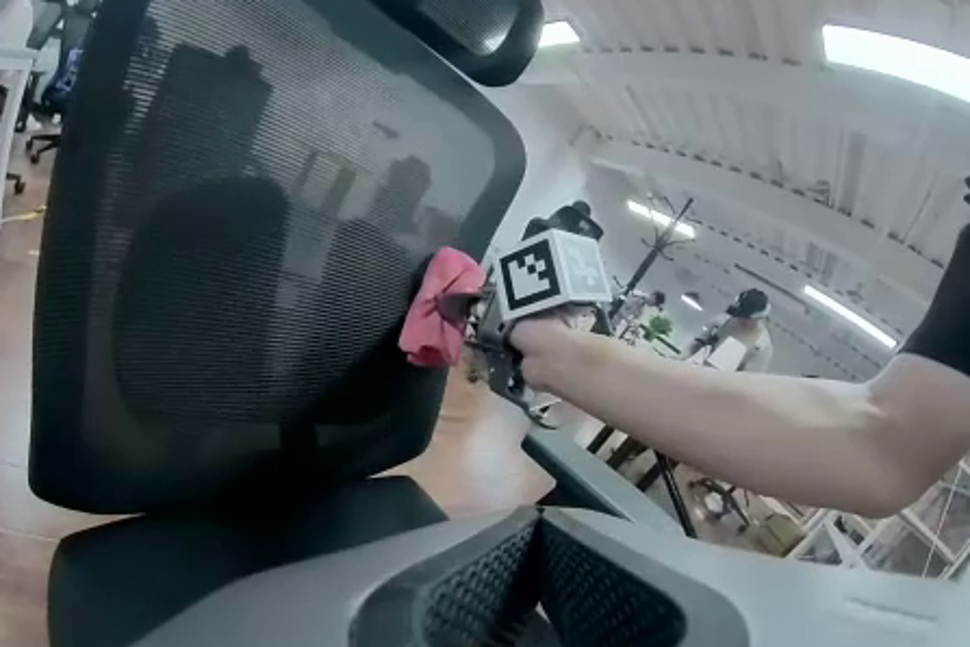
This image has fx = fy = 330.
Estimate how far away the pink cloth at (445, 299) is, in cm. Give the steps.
Physical size ~ 14.4 cm
Edge pixels: (422, 365), (462, 252)
Size in pixels = sqrt((462 - 422)**2 + (365 - 252)**2) = 120 px
Distance from the camera = focal length * physical size / size in pixels = 330 * 14.4 / 120 = 39.6 cm
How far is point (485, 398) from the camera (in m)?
1.972
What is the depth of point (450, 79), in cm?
31.9
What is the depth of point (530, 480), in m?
1.562
